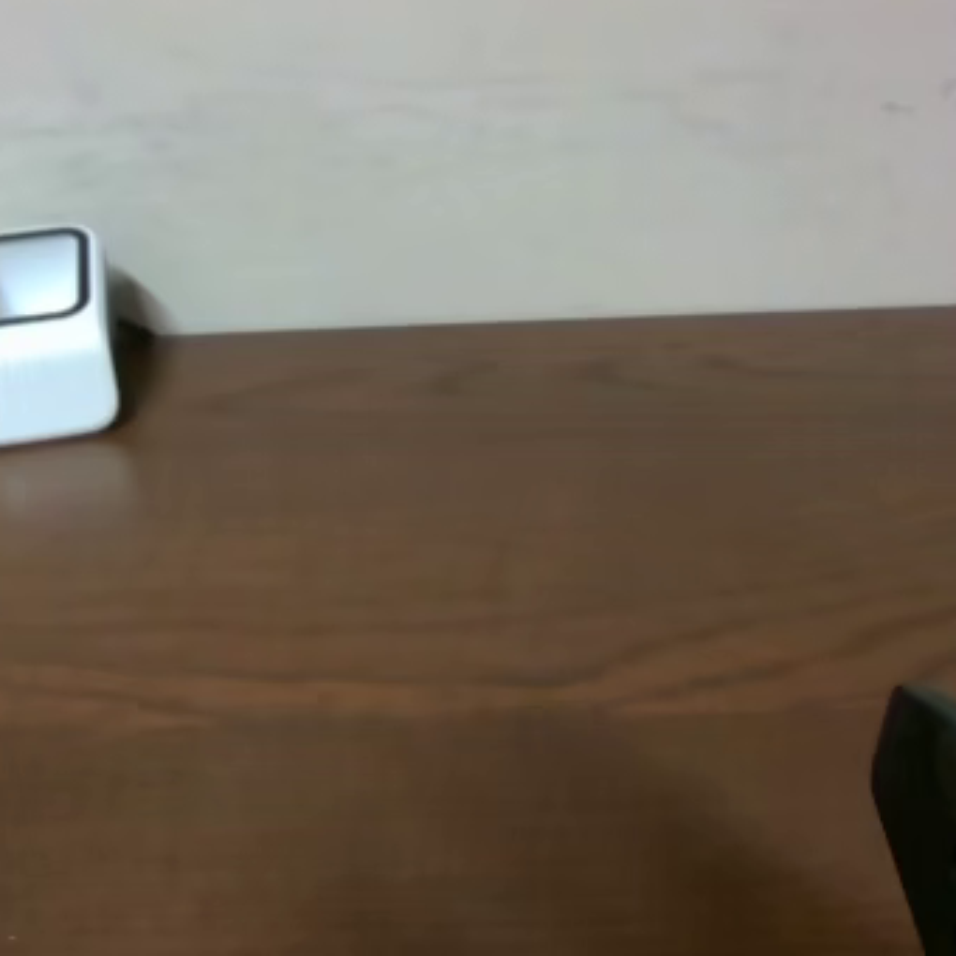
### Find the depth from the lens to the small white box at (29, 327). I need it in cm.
About 47.2 cm

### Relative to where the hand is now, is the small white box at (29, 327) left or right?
Left

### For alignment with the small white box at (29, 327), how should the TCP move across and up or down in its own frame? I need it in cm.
Left 19.5 cm / down 6.9 cm

